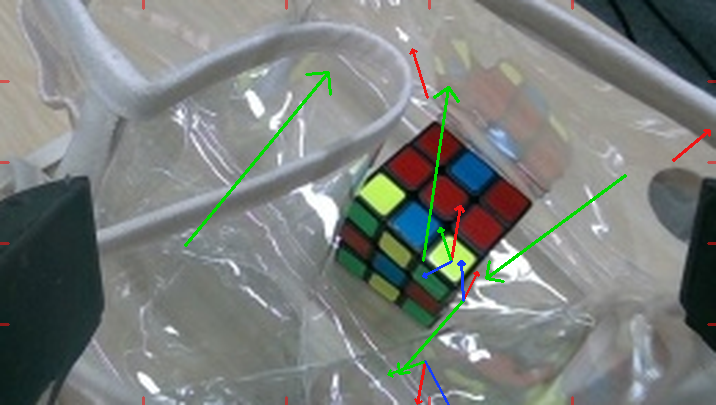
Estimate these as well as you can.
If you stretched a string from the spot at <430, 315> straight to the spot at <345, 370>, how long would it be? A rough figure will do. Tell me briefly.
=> Roughly 4 centimeters.
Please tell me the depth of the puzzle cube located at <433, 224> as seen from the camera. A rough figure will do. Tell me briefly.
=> Roughly 24 centimeters from the viewpoint.
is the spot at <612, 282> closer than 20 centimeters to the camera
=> No
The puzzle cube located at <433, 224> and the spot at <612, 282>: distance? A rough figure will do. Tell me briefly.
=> roughly 12 centimeters
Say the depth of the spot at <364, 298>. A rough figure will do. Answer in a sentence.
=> I'd estimate 28 centimeters.
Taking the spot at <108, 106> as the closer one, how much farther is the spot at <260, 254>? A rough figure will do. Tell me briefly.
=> Approximately 15 centimeters.
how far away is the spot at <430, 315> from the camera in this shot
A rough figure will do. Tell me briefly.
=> Maybe 27 centimeters.
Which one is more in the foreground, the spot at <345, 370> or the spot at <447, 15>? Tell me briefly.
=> Should be the spot at <345, 370>.
